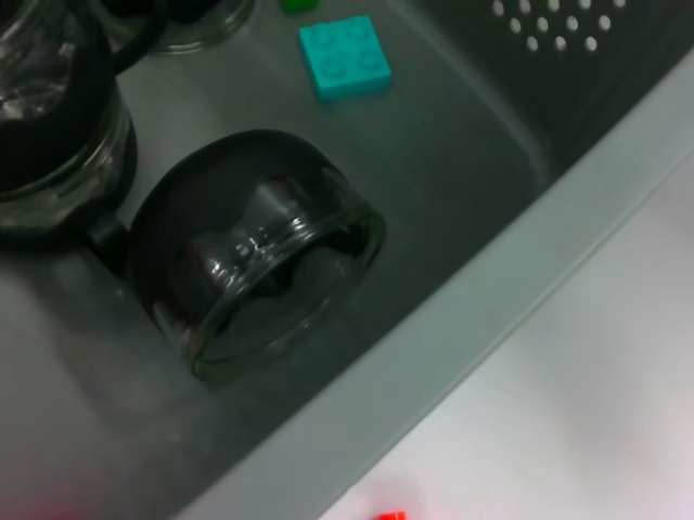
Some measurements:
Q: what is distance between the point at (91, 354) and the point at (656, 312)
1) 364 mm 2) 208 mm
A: 2) 208 mm
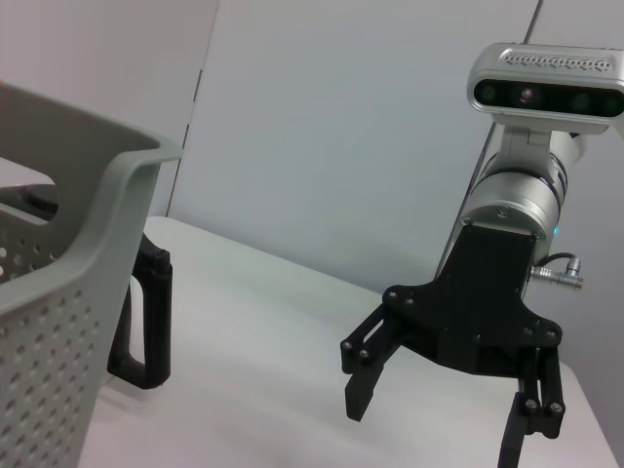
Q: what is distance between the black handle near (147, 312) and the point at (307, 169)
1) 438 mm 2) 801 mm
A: 1) 438 mm
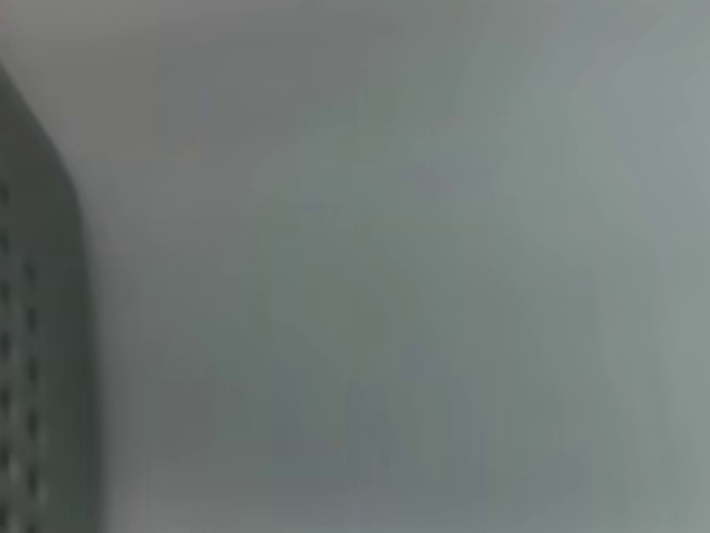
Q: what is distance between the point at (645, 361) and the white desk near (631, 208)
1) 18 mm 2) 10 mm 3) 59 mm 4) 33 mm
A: 4) 33 mm
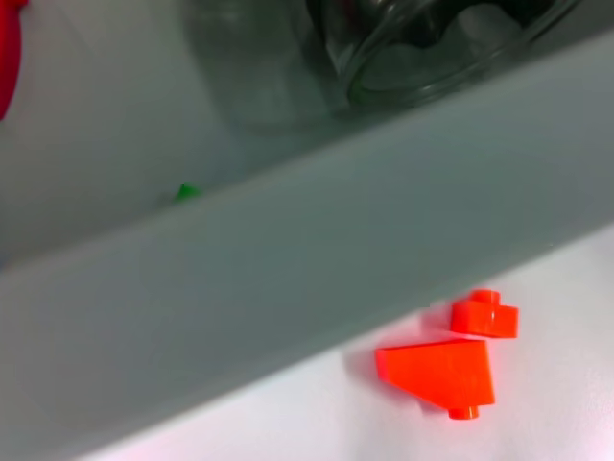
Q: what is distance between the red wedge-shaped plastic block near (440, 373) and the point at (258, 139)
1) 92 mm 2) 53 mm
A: 1) 92 mm
